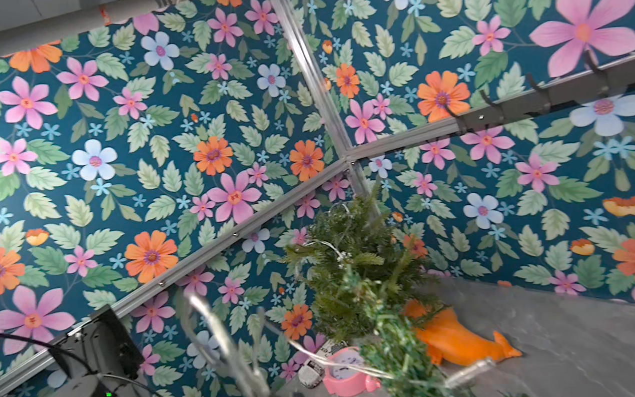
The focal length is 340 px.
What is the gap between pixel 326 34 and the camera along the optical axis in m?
0.927

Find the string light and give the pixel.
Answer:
[469, 374]

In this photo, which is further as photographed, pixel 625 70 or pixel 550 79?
pixel 550 79

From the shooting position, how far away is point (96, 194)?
2.290 ft

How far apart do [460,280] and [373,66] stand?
575 mm

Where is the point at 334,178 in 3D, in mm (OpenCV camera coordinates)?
(46, -56, 1075)

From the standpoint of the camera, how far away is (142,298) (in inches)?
27.87

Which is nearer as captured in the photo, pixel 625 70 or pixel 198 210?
pixel 625 70

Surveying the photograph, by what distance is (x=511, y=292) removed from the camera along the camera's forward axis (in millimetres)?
836

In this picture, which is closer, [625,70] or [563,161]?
[625,70]

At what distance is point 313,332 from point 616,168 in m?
0.751

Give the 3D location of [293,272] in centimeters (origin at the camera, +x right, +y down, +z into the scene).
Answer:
(-7.3, 20.3, 97.3)

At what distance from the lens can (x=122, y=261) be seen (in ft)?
2.359

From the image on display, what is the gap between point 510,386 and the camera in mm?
622

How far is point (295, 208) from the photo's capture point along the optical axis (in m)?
0.992

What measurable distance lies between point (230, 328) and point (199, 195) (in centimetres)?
34.0

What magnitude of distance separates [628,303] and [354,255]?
51.8 cm

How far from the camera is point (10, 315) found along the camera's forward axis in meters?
0.594
